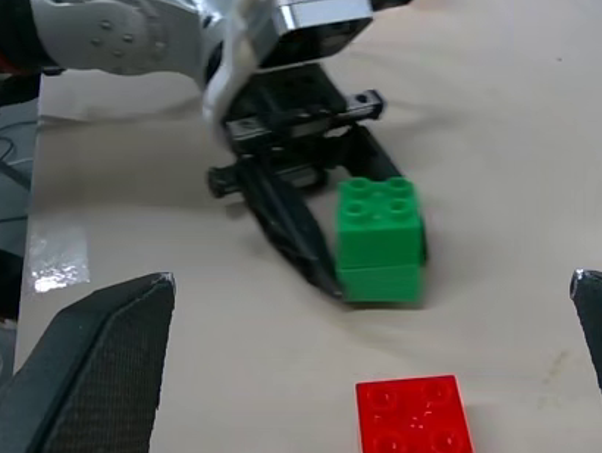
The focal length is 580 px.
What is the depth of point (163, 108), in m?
0.35
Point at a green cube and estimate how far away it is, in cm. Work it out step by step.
Position in the image: (379, 212)
Opposite edges: (379, 183), (379, 266)
Size in pixels = 266 − 183 = 83 px
Real size ≈ 3.3 cm
Distance from the camera = focal length × real size / size in pixels = 580 × 3.3 / 83 = 23.1 cm
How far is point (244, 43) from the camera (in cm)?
22.5
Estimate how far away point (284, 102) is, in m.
0.26
